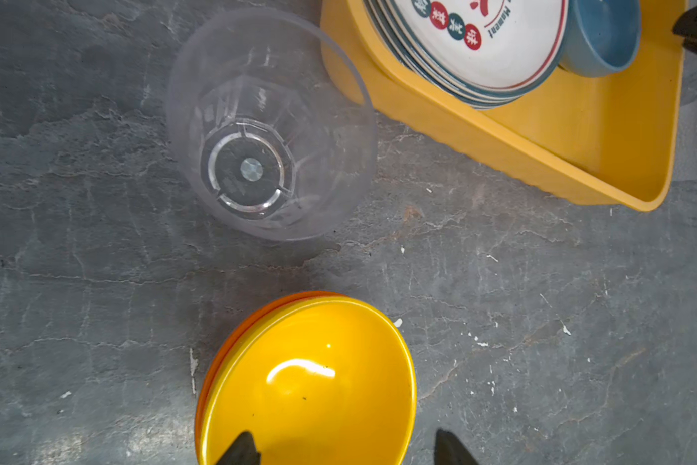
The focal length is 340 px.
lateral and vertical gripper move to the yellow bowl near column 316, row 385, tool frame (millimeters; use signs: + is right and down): (-18, 77)
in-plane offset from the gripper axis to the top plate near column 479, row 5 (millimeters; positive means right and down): (106, -132)
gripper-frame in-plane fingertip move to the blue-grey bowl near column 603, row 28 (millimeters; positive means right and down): (267, -127)
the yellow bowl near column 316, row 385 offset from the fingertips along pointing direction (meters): 0.094
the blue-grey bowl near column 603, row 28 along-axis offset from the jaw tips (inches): 13.4
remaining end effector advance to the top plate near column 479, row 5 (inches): 9.8
